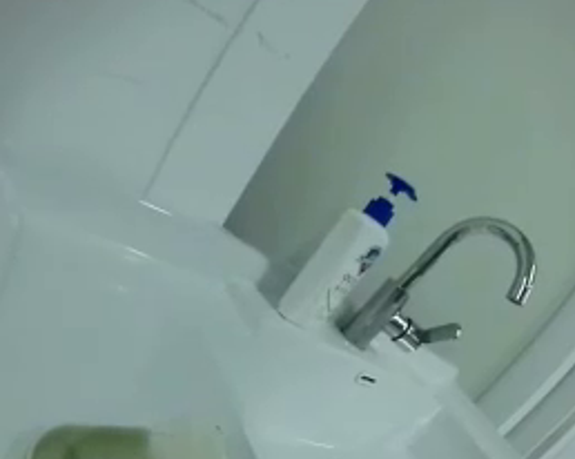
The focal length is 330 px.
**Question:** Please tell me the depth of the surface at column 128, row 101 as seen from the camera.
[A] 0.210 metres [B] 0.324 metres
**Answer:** B

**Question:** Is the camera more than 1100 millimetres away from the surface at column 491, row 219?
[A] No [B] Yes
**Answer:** A

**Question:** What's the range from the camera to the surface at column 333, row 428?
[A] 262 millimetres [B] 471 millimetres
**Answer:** B

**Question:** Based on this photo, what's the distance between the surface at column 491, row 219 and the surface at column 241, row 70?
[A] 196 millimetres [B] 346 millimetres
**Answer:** B

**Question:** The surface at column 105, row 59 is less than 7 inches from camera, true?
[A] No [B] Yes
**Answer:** A

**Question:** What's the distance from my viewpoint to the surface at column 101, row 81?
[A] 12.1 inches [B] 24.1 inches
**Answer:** A

